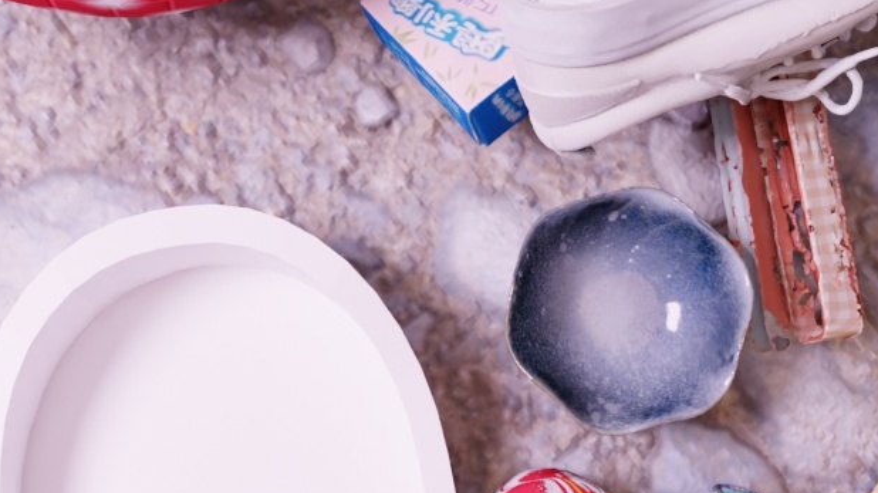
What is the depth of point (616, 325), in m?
0.565
